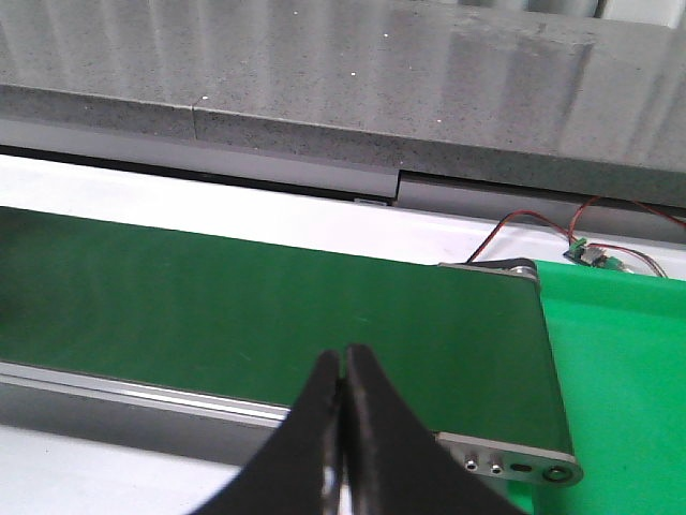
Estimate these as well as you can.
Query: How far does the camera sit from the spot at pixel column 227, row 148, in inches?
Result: 23.4in
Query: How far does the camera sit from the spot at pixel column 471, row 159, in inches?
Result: 21.5in
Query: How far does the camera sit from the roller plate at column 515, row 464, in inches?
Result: 11.7in
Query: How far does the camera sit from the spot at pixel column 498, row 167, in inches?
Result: 21.5in
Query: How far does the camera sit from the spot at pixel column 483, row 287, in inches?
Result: 15.8in
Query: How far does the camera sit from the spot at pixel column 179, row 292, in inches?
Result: 14.9in
